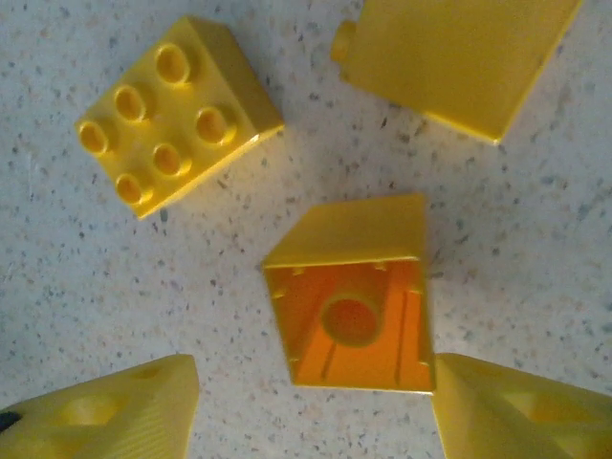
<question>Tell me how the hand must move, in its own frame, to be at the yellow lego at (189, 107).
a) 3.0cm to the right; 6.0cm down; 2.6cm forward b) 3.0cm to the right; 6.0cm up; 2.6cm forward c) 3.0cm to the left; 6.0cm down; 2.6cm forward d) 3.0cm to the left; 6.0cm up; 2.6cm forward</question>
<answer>d</answer>
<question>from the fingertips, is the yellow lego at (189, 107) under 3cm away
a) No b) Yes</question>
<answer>a</answer>
